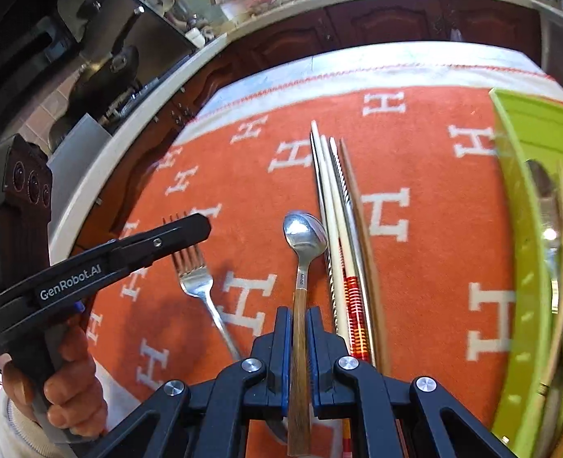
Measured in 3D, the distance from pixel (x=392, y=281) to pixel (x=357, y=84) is 25.8 centimeters.
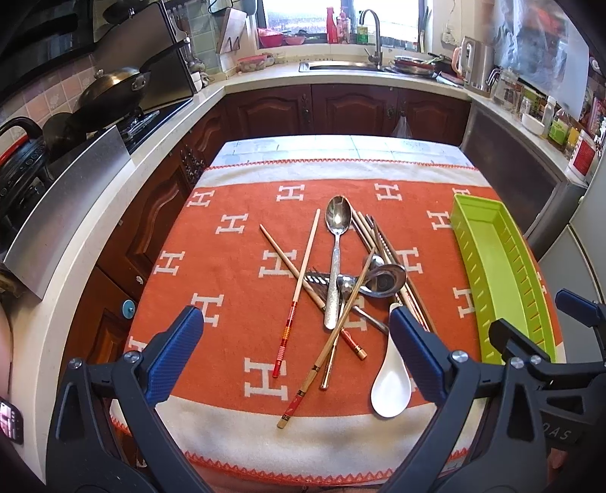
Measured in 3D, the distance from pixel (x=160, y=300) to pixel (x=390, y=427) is 32.2 centimeters.
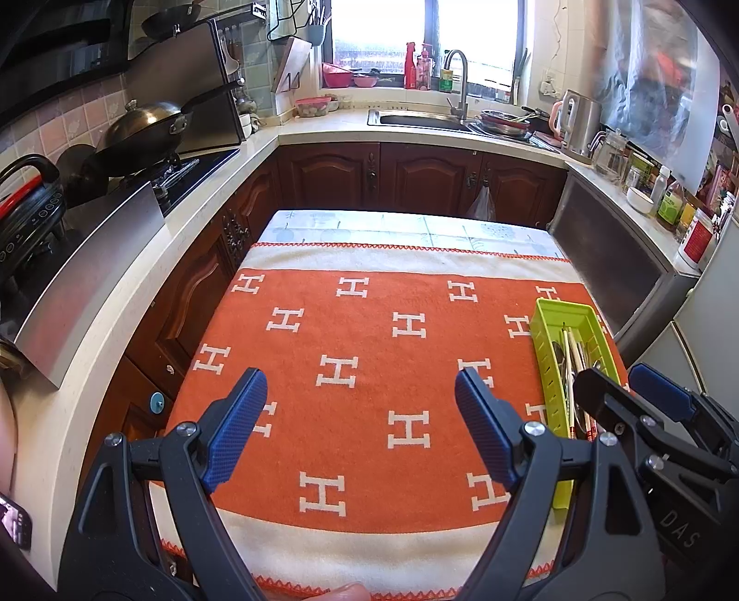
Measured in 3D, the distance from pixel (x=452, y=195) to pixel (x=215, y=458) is 105.0 centimeters.
